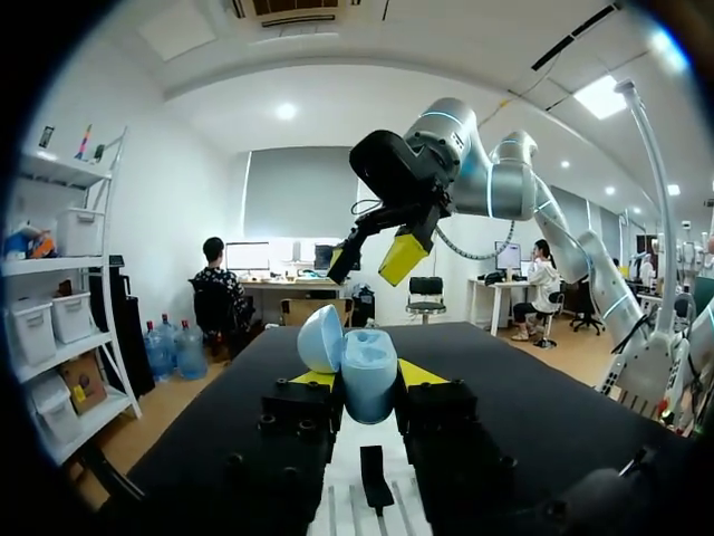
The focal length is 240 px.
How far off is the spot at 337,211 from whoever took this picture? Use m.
about 2.79 m

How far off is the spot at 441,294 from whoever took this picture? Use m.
about 2.10 m

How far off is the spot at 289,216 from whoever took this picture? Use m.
about 2.73 m

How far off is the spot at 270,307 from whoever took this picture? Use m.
about 2.60 m

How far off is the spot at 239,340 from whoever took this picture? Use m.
about 1.89 m

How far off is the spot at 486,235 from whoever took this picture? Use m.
about 2.80 m

